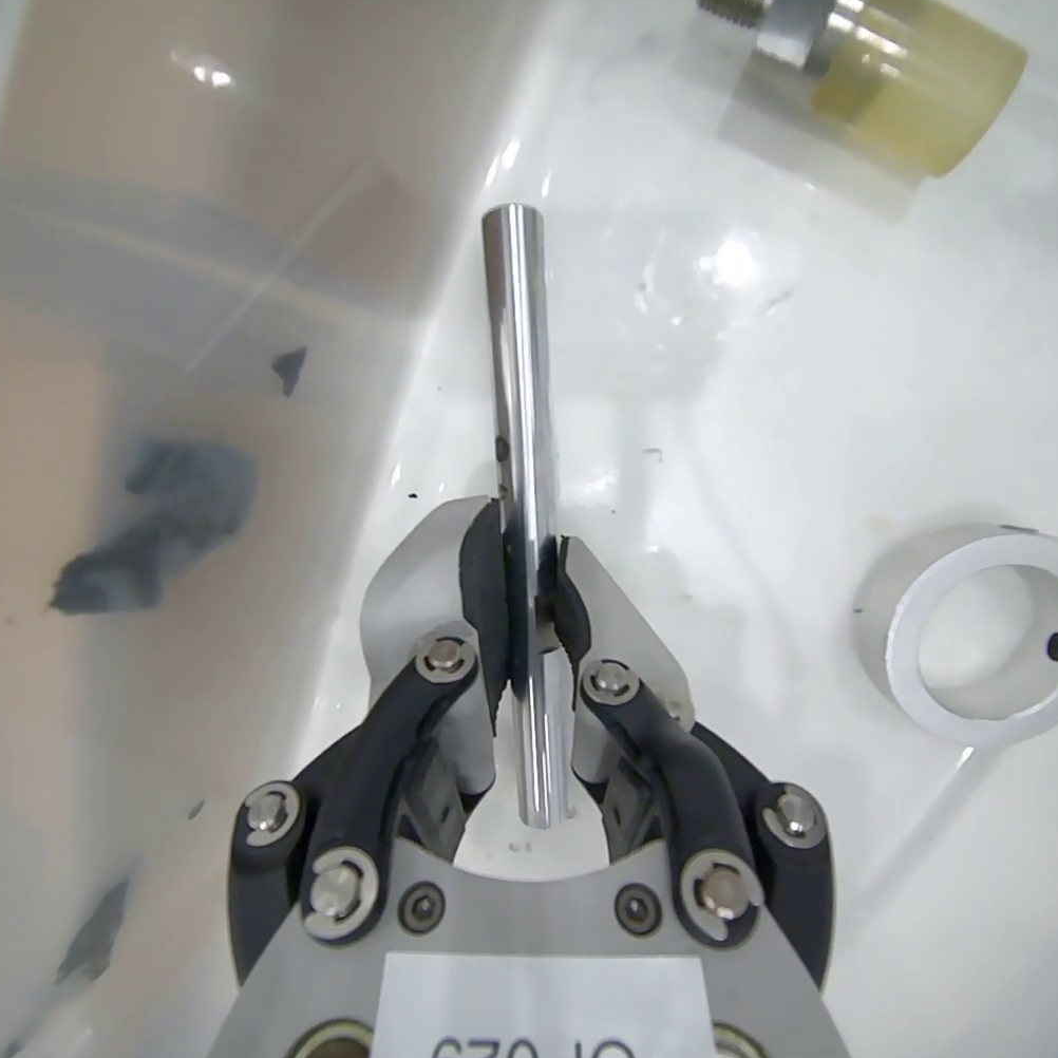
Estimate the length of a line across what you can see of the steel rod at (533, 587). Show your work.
Real size ≈ 14.9 cm
Opposite edges: (511, 204), (548, 826)
Size in pixels = √((548 - 511)² + (826 - 204)²) = 623 px
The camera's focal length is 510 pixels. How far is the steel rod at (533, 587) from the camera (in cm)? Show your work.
Depth = focal length · real size / size in pixels = 510 · 14.9 / 623 = 12.2 cm
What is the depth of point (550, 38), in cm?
9.7
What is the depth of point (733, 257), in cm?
10.2
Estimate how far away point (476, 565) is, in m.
0.11
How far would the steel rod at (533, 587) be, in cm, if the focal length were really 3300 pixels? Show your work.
Depth = focal length · real size / size in pixels = 3300 · 14.9 / 623 = 78.9 cm
